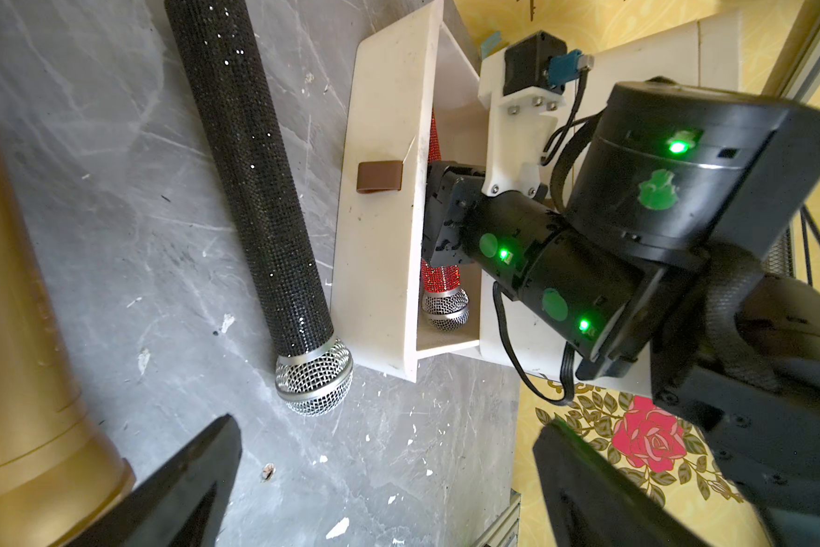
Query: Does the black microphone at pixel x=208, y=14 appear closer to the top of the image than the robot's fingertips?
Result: Yes.
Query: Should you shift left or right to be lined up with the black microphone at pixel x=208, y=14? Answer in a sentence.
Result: Pretty sure it's left.
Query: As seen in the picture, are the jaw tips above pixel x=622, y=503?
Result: Yes.
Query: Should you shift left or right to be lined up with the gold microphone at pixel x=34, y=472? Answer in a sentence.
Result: Pretty sure it's left.
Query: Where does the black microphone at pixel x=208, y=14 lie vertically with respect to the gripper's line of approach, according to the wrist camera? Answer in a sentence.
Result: You need 12.0 centimeters up.
